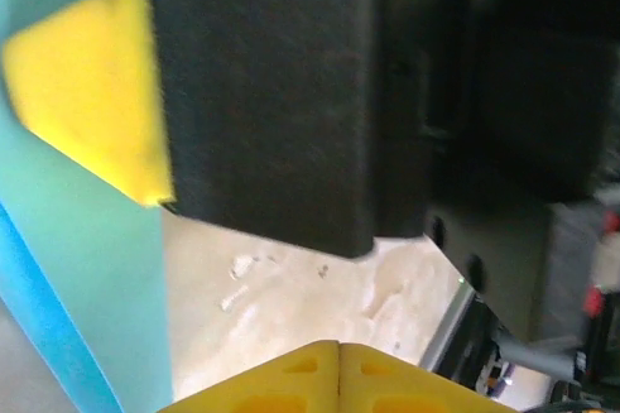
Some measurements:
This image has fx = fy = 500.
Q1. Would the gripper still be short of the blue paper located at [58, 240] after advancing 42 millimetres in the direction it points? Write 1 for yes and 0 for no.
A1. 0

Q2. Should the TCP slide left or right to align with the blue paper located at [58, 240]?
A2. Left

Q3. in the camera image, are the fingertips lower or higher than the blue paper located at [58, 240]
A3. Lower

